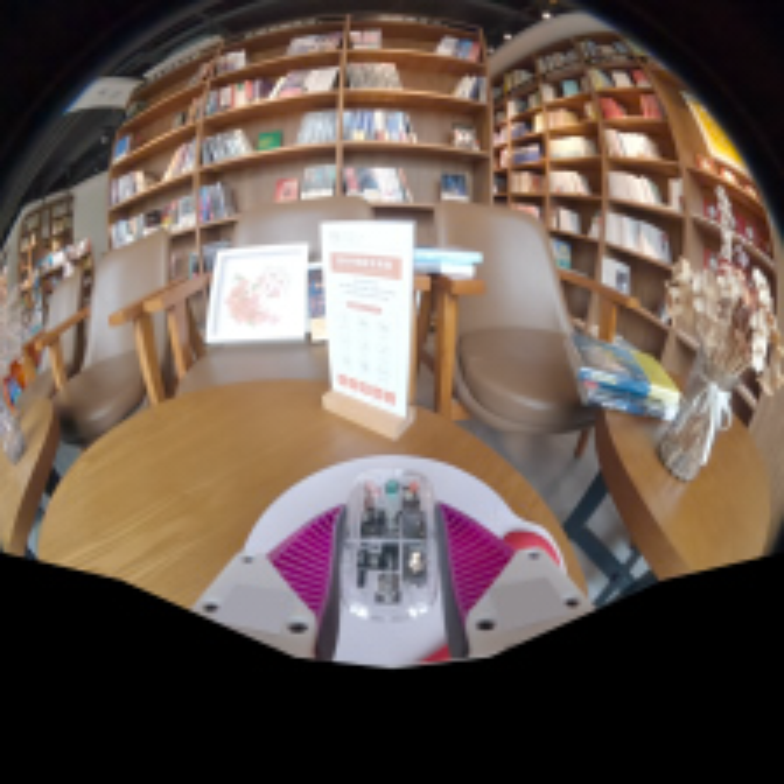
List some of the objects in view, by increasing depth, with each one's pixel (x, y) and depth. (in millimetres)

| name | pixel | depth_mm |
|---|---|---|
| white menu sign | [365, 264] | 267 |
| stacked books | [631, 379] | 370 |
| stacked books | [425, 260] | 594 |
| brown leather chair | [201, 369] | 660 |
| brown leather chair | [512, 372] | 671 |
| white picture frame | [253, 292] | 780 |
| stacked books | [316, 183] | 1388 |
| stacked books | [372, 183] | 1434 |

